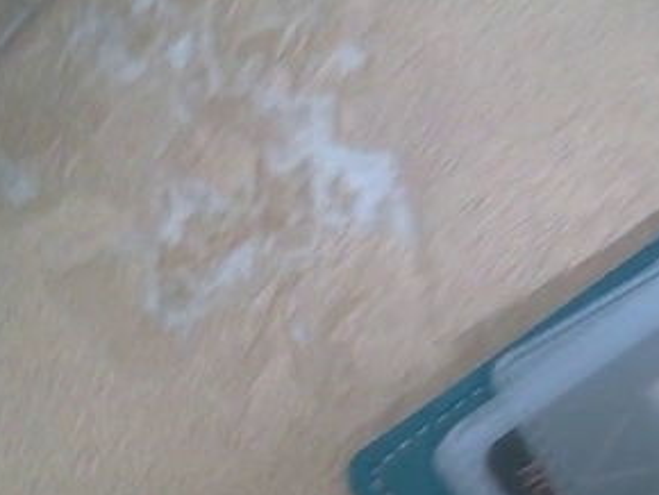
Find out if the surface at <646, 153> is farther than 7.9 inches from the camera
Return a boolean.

false

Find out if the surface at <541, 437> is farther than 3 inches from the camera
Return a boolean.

true

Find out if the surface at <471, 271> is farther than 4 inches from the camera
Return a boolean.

true

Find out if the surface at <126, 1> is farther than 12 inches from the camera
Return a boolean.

false

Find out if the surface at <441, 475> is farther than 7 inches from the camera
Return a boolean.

false

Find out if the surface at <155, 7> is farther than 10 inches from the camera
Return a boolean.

false

